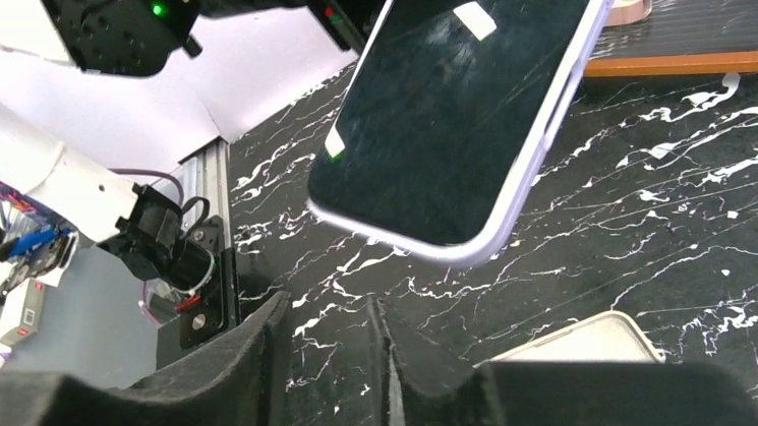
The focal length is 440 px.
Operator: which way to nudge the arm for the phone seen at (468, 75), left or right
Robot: Right.
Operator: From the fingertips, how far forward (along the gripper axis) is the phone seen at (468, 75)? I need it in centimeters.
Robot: About 4.6 cm.
